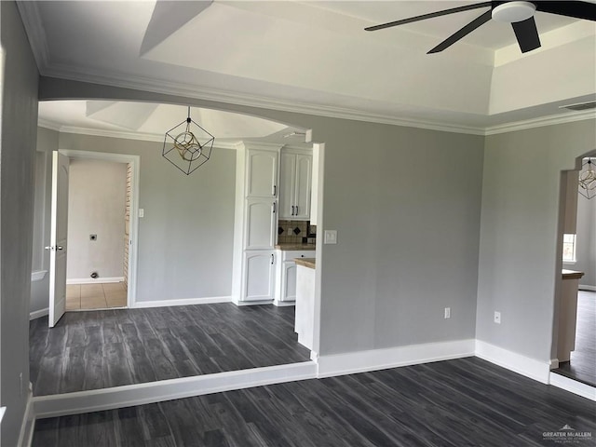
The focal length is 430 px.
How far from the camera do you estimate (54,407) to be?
3.02m

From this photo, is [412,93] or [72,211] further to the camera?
[72,211]

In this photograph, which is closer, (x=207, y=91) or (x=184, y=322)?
(x=207, y=91)

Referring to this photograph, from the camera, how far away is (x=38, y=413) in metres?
2.97

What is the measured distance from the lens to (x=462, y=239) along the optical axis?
14.9 ft

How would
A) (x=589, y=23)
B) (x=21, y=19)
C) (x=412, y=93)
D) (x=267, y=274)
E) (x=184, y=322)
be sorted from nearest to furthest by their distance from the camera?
1. (x=21, y=19)
2. (x=589, y=23)
3. (x=412, y=93)
4. (x=184, y=322)
5. (x=267, y=274)

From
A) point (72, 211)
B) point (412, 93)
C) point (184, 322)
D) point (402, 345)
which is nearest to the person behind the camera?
point (412, 93)

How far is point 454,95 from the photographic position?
3.74 metres

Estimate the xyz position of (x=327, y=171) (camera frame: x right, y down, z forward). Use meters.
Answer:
(0.26, -0.46, 3.89)

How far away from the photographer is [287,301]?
20.5 feet

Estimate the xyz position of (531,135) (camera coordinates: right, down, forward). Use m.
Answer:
(2.21, -0.84, 4.12)

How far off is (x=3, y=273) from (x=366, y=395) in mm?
2771

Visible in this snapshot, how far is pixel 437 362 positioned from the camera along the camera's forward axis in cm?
438

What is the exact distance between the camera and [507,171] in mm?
4367

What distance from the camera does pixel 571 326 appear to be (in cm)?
421

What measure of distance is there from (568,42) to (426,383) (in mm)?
2903

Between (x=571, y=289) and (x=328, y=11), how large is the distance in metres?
3.48

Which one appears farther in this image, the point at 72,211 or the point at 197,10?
the point at 72,211

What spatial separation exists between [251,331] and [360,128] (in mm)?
2511

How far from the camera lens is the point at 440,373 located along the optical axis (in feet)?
13.4

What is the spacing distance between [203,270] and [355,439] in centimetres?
383

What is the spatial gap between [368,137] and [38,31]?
2701 mm

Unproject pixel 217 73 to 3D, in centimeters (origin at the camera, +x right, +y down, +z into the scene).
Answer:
(-56, -104, 299)
